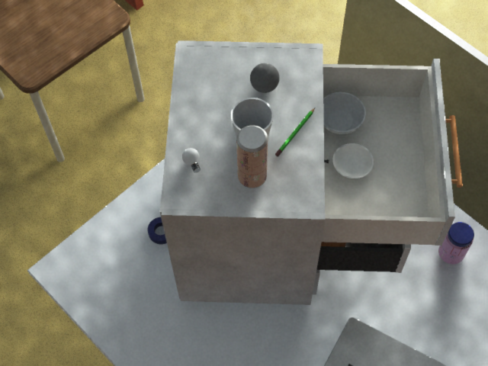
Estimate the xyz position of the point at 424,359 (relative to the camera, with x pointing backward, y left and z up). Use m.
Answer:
(-1.747, -0.386, -0.378)

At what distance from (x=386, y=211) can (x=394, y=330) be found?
331 mm

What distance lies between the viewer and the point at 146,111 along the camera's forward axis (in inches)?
120.76

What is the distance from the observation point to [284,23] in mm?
3265

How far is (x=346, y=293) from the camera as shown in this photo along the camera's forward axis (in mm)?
1833

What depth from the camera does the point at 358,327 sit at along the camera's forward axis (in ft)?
5.849

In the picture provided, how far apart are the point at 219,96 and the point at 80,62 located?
5.701ft

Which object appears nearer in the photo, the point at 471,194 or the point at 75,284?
the point at 75,284

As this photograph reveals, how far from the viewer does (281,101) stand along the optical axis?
156.7 centimetres

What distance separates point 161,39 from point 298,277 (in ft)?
5.854

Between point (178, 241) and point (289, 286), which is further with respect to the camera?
point (289, 286)

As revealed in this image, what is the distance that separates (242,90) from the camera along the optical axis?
158.1 cm

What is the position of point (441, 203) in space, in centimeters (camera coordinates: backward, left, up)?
(-149.9, -36.3, -3.9)

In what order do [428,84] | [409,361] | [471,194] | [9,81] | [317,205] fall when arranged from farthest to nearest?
[9,81] → [471,194] → [409,361] → [428,84] → [317,205]

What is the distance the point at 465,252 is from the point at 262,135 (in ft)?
2.214

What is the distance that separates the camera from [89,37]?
2.657m

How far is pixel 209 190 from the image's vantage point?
1476mm
